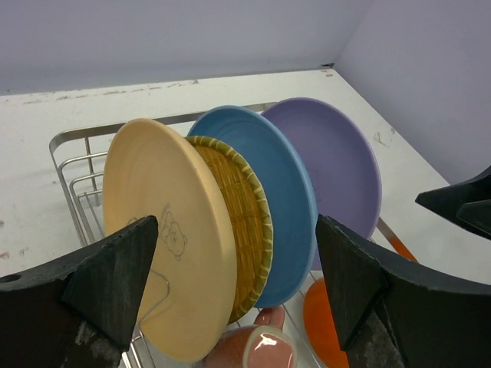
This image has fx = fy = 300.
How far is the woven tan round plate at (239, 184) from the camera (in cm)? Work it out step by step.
Real span ≈ 13.4 cm
Edge pixels: (220, 141), (256, 299)
Span in the image = √((256 − 220)² + (299 − 141)²) = 162 px
Depth = focal length × real span ÷ span in the image = 300 × 13.4 ÷ 162 = 24.8 cm
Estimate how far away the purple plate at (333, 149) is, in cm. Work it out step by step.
Real span ≈ 15.7 cm
Edge pixels: (297, 98), (374, 229)
Span in the image = √((374 − 297)² + (229 − 98)²) = 152 px
Depth = focal length × real span ÷ span in the image = 300 × 15.7 ÷ 152 = 31.0 cm
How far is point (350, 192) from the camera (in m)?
0.313
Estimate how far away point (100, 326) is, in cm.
9.2
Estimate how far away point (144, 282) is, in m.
0.133
